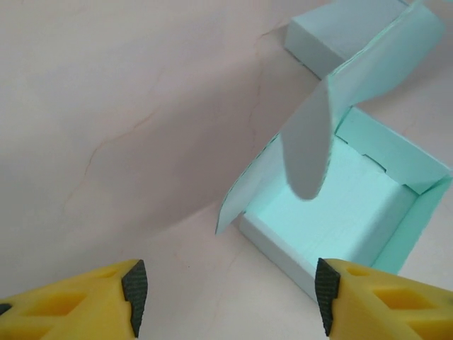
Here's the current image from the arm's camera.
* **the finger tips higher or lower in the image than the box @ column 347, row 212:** lower
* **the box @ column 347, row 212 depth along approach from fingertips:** 0.140 m
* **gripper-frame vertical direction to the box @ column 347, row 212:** down
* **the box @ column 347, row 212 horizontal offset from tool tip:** 0.106 m to the right
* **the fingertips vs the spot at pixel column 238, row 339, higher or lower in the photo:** higher
